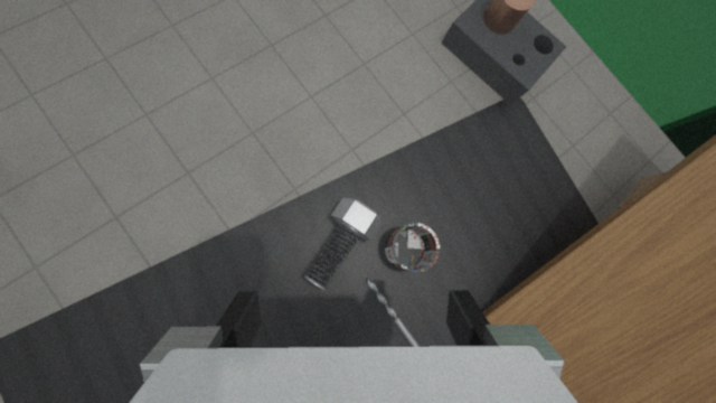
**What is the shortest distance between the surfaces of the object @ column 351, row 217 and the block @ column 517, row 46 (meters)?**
0.169

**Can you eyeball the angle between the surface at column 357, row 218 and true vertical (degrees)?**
89

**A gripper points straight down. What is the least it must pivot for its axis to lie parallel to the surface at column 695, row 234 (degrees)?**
65

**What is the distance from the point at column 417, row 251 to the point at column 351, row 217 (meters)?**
0.065

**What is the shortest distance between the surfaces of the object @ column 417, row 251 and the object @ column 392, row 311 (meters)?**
0.020

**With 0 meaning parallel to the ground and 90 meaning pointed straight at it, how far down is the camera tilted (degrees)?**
77

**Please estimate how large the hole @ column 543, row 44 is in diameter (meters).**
0.020

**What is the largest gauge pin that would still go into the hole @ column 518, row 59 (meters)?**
0.012

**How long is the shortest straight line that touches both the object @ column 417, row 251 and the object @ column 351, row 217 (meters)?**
0.010

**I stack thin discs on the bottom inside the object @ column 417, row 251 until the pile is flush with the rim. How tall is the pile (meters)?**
0.024

